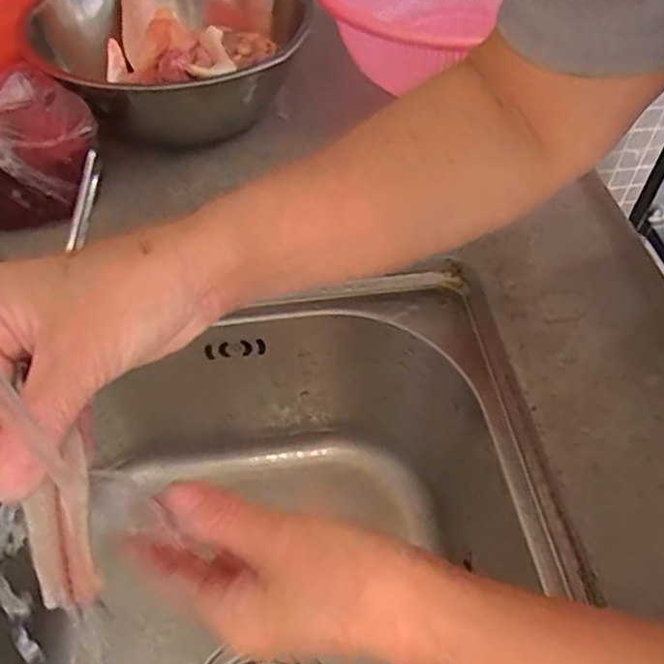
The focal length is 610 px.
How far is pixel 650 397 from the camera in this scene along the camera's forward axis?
0.365m

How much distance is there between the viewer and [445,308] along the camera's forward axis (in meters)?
0.445

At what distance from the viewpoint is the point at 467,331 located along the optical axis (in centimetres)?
42.6

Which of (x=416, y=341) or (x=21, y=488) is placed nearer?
(x=21, y=488)

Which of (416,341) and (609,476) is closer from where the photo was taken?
(609,476)

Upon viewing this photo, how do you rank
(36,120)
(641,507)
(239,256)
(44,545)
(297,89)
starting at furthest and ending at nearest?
(297,89) → (36,120) → (641,507) → (239,256) → (44,545)

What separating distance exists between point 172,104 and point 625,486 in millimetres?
424

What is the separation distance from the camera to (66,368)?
0.220 metres

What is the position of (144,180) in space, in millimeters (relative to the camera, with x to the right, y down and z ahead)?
(-152, -123, 486)

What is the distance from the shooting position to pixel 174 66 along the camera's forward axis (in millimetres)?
464

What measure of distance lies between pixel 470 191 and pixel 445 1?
452 mm

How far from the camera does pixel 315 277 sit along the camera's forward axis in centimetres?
28.6

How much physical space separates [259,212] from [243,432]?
12.62 inches

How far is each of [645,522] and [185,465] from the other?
1.221ft

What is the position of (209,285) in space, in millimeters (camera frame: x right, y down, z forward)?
(-50, -19, 246)

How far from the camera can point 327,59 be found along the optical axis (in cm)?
52.6

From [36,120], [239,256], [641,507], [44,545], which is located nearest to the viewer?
[44,545]

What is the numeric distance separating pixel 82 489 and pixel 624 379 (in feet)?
1.000

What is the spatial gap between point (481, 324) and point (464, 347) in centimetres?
2.1

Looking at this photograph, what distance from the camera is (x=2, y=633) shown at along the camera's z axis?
1.309ft

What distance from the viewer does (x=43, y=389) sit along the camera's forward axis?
22.0 cm

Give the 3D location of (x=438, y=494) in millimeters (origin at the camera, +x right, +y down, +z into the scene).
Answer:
(81, 124, 477)

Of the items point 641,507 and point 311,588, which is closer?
point 311,588
